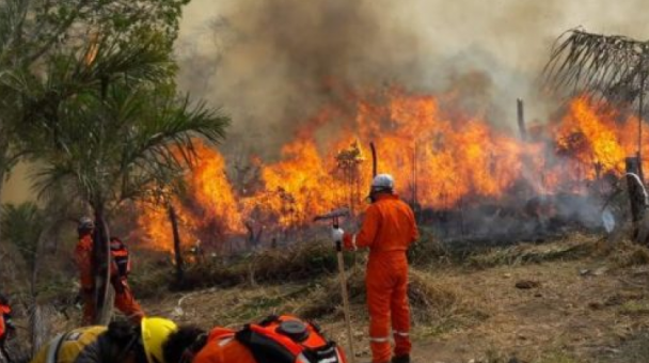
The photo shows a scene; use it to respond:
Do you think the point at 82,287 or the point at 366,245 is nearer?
the point at 366,245

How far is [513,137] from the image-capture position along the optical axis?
902 inches

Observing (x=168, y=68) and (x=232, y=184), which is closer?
(x=168, y=68)

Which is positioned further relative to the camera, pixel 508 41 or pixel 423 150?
pixel 508 41

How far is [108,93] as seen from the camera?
6569mm

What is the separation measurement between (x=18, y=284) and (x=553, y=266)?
305 inches

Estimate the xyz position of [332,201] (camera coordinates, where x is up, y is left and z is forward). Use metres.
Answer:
(-0.56, -0.23, 19.45)

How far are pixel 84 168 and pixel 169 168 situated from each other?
2.70ft

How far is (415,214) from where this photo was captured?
16.5 metres

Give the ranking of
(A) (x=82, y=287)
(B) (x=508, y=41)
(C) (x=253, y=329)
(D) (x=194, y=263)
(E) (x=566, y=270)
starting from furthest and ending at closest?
(B) (x=508, y=41) → (D) (x=194, y=263) → (E) (x=566, y=270) → (A) (x=82, y=287) → (C) (x=253, y=329)

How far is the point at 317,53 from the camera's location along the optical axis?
74.8 feet

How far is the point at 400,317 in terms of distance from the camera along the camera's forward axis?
6.59 metres

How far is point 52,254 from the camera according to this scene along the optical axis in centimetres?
1109

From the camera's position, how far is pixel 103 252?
676 cm

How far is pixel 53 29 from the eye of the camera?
9.73 meters

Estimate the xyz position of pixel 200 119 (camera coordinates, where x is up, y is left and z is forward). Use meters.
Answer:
(0.61, 1.21, 6.71)

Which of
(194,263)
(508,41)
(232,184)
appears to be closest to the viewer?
(194,263)

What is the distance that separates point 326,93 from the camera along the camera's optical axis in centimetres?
2290

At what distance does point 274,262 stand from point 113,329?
854 centimetres

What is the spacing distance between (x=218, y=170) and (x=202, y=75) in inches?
317

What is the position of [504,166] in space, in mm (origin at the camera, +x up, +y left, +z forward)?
(461, -5358, 20406)

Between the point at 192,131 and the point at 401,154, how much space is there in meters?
14.5

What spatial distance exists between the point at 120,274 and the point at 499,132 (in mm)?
16345
